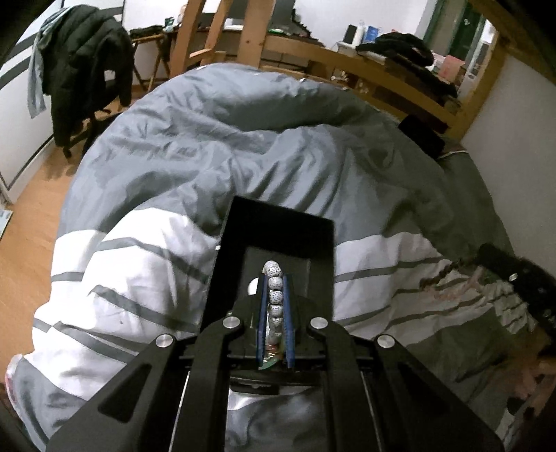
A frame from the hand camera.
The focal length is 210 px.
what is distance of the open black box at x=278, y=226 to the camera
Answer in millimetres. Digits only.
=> 247
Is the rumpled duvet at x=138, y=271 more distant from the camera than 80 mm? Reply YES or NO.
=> YES
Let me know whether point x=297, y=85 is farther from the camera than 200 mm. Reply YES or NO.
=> YES
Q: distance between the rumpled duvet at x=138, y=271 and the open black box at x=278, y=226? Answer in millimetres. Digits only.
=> 157
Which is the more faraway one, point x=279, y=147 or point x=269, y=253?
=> point x=279, y=147
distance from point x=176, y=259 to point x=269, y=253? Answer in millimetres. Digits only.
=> 126
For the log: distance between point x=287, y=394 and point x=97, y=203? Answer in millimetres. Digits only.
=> 289
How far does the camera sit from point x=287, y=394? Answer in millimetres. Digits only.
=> 171
